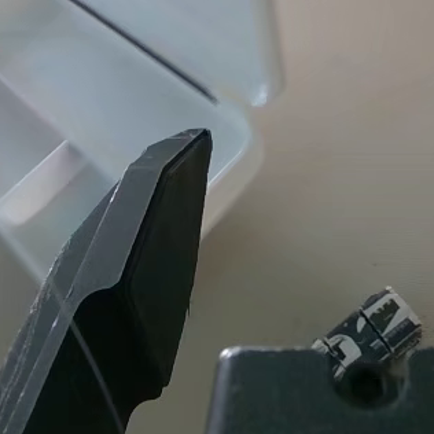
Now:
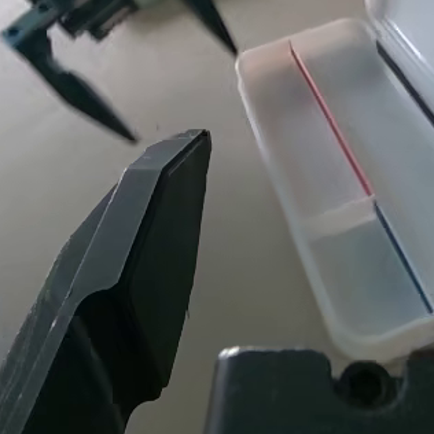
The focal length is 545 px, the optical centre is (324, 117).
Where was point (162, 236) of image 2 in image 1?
on the gripper
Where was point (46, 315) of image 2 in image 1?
on the gripper
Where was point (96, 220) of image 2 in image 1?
on the gripper
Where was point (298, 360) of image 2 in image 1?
on the gripper
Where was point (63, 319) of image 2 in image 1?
on the gripper
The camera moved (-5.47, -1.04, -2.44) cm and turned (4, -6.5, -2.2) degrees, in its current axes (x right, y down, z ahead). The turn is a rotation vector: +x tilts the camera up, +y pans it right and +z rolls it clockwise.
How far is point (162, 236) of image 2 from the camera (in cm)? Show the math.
Same point in image 1: it moves with the camera, so can't triangulate
Depth by eye ≈ 9.6 cm
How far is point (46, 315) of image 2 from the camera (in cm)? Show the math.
Same point in image 1: it moves with the camera, so can't triangulate
Depth by eye ≈ 7.5 cm
